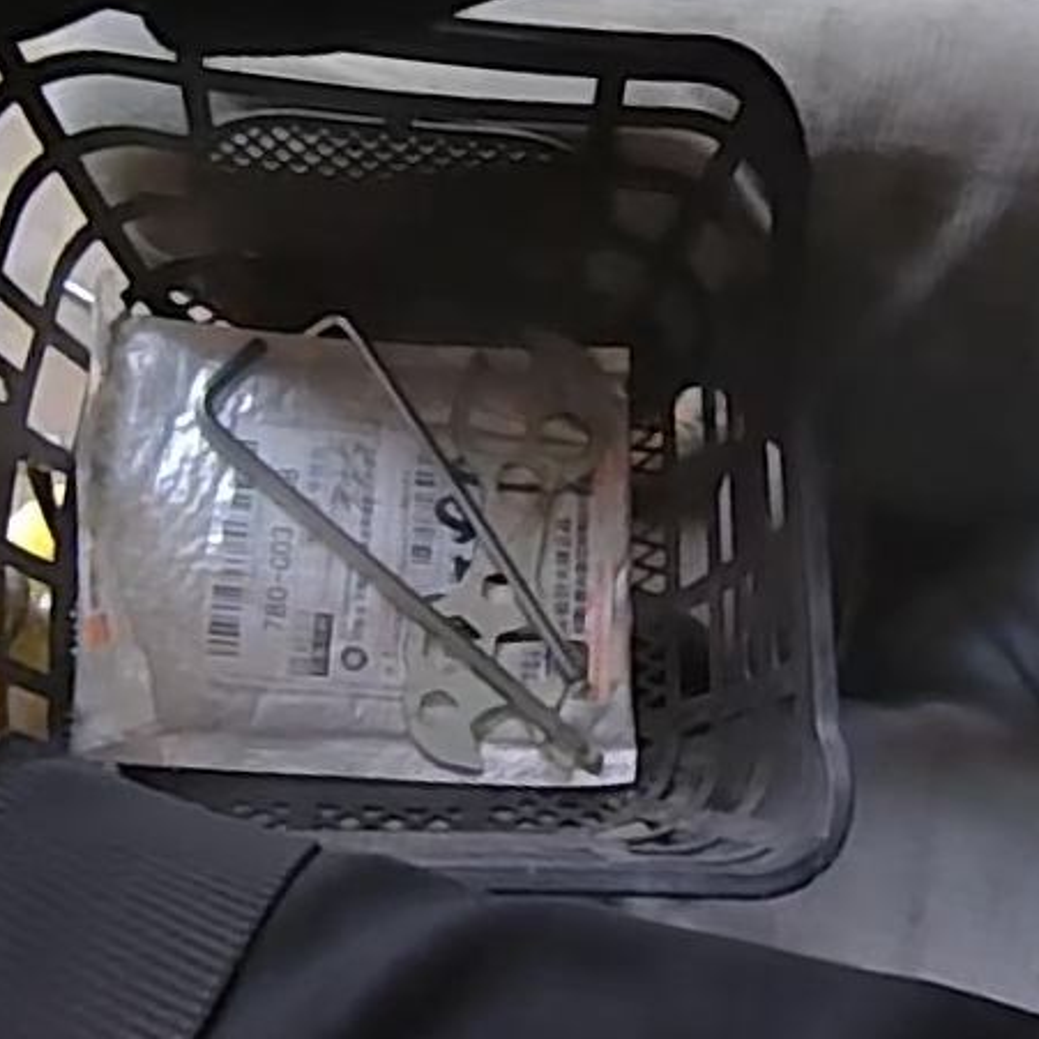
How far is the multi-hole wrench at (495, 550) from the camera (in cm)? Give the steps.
Edges: (477, 352), (592, 772)
Physical span across the line of sight: about 12.4 cm
Span in the image = sqrt((592 - 477)^2 + (772 - 352)^2) = 435 px
Focal length: about 1360 px
Depth = focal length * physical span / span in the image = 1360 * 12.4 / 435 = 38.8 cm
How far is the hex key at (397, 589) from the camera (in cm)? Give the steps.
Edges: (247, 342), (598, 769)
Physical span across the line of sight: about 15.5 cm
Span in the image = sqrt((598 - 247)^2 + (769 - 342)^2) = 553 px
Depth = focal length * physical span / span in the image = 1360 * 15.5 / 553 = 38.1 cm
